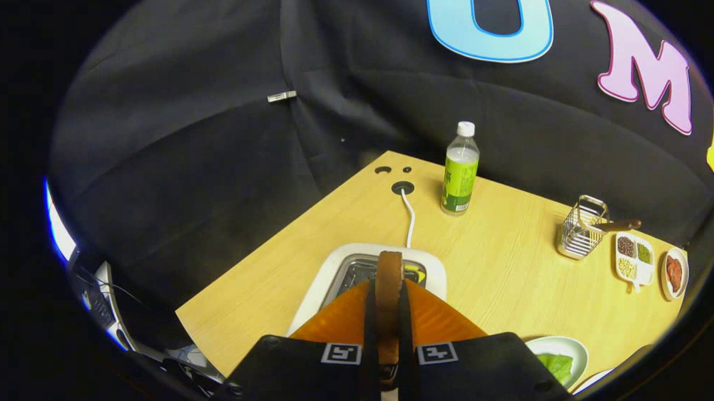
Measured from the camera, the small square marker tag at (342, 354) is 6.6 cm away.
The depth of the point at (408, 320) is 9.6 cm.
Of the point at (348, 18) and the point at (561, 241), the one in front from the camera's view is the point at (561, 241).
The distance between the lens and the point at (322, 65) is 66.0 cm.
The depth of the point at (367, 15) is 44.8 cm.
